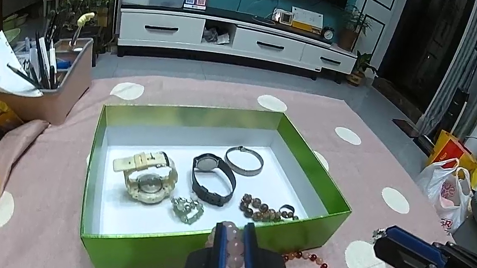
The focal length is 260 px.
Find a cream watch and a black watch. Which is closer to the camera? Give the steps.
Cream watch: pixel (149, 188), depth ≈ 30.1 cm
Black watch: pixel (208, 161), depth ≈ 35.5 cm
Compare the depths: 30.1 < 35.5
Closer: cream watch
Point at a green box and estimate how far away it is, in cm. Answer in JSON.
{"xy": [133, 251], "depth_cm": 20.6}
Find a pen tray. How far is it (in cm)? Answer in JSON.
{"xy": [53, 106], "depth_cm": 34.3}
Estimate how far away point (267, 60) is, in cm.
195.7
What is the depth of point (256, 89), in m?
0.630
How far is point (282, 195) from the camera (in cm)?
37.1
